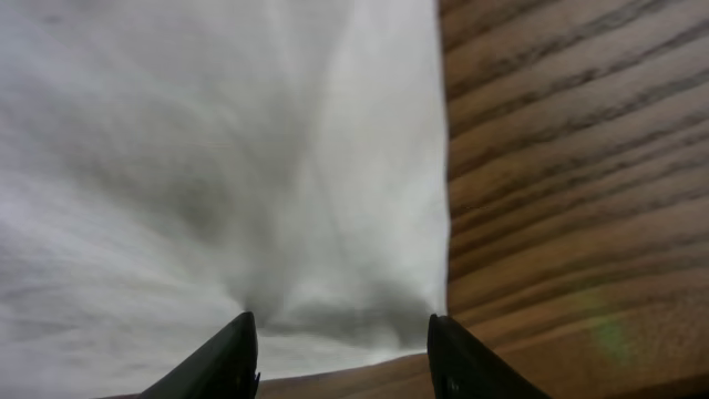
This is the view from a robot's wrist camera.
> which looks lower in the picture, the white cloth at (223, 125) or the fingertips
The fingertips
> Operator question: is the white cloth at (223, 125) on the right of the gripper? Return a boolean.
False
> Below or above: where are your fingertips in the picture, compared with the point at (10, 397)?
Above
